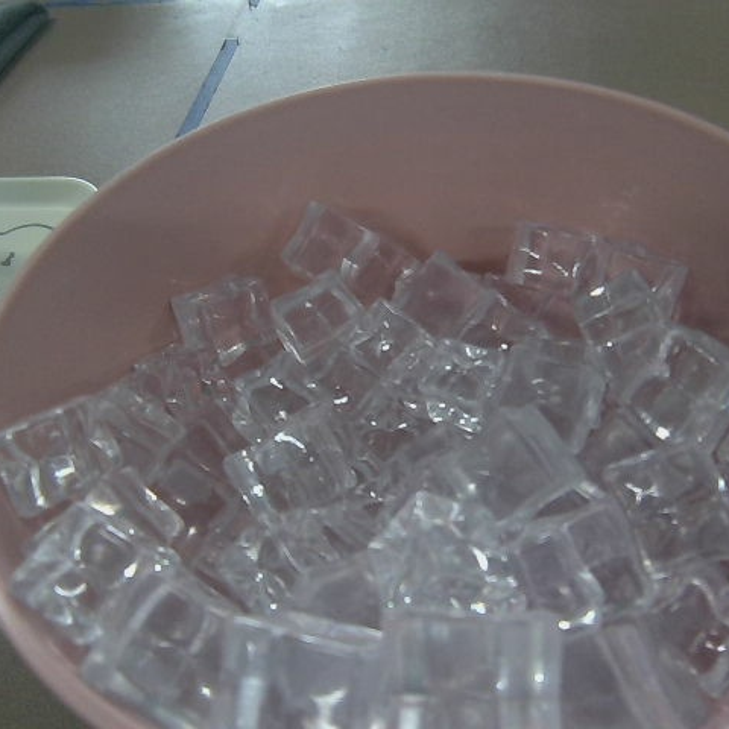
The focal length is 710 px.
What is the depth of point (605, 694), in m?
0.10
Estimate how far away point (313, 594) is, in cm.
12.6
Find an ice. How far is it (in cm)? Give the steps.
Pixel: (313, 315)
Endpoints: (280, 338), (347, 290)
Apparent size = sqrt((347 - 280)^2 + (338 - 290)^2) = 82 px
True size: about 2.6 cm
Distance = focal length * true size / apparent size = 710 * 2.6 / 82 = 22.5 cm
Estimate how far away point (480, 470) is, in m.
0.15
